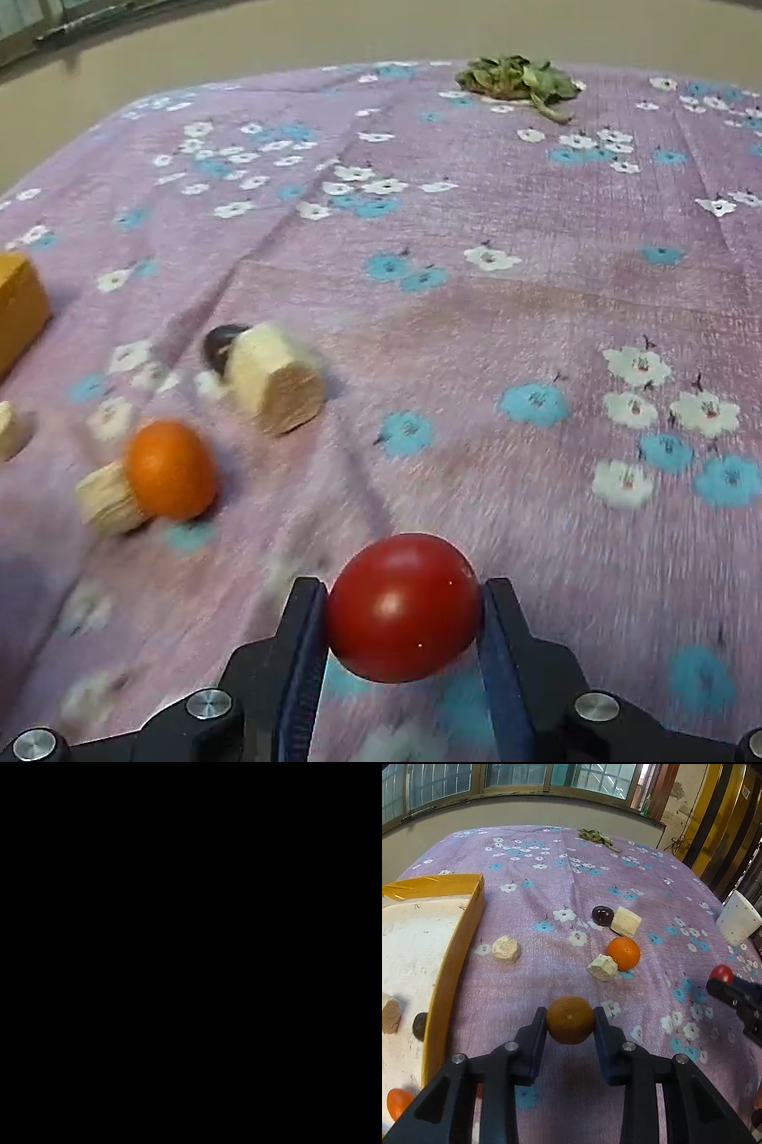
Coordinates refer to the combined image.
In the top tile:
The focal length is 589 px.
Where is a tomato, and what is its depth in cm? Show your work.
Pixel: (406, 608)
Edge pixels: (326, 614), (483, 603)
Apparent size = sqrt((483 - 326)^2 + (614 - 603)^2) = 157 px
Real size: about 3.0 cm
Distance from the camera = focal length * real size / apparent size = 589 * 3.0 / 157 = 11.3 cm
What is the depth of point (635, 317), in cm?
23.8
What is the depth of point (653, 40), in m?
0.892
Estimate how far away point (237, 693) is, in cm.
8.2
